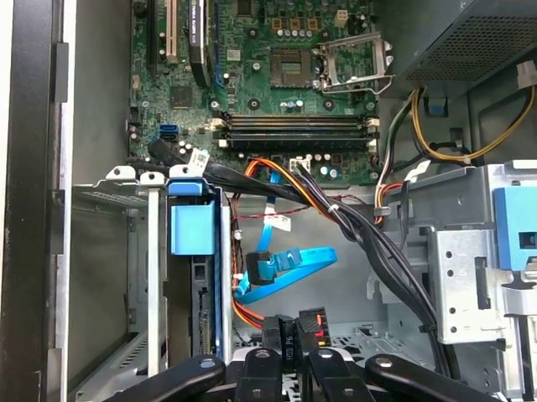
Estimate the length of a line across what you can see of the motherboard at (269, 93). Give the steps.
Actual span ~ 24.1 cm
Edges: (131, 93), (375, 93)
Apparent span = 375 - 131 = 244 px
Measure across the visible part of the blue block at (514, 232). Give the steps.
Actual span ~ 4.5 cm
Edges: (514, 186), (514, 270)
Apparent span = 270 - 186 = 84 px
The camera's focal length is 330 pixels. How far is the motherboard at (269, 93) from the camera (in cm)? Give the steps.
Depth = focal length * actual span / apparent span = 330 * 24.1 / 244 = 32.6 cm
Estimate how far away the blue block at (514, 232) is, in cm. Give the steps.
Depth = focal length * actual span / apparent span = 330 * 4.5 / 84 = 17.7 cm
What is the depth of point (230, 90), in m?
0.327
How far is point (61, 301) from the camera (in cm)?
15.9
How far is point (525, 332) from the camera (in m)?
0.182
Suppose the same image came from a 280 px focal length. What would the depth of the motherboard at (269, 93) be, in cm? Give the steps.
Depth = focal length * actual span / apparent span = 280 * 24.1 / 244 = 27.7 cm
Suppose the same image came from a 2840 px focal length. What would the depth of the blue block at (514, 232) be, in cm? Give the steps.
Depth = focal length * actual span / apparent span = 2840 * 4.5 / 84 = 152.1 cm
